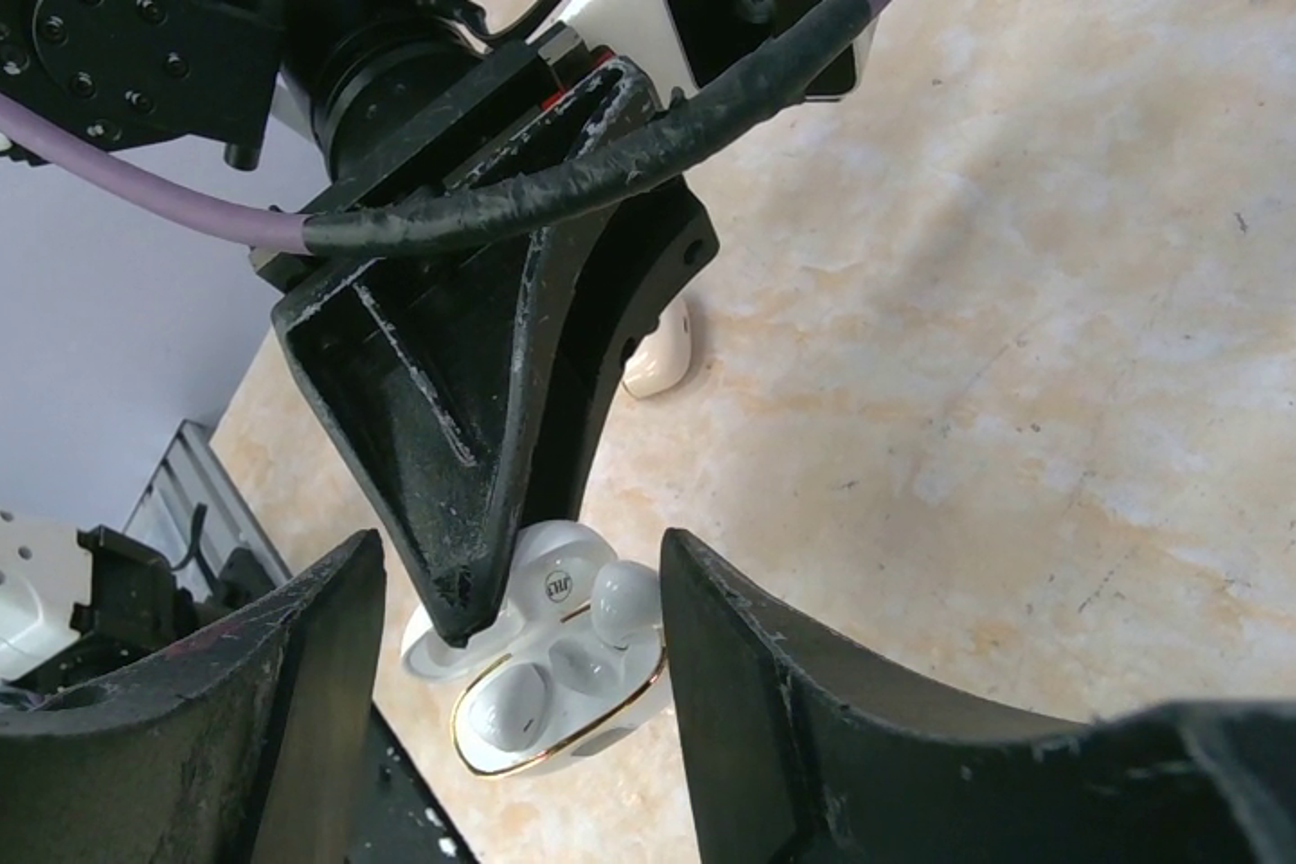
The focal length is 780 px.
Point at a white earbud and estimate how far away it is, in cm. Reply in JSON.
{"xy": [625, 593], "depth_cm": 15.5}
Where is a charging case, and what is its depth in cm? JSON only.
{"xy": [603, 683], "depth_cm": 15.7}
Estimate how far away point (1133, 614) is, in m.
0.228
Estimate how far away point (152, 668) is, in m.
0.083
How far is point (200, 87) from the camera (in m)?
0.205
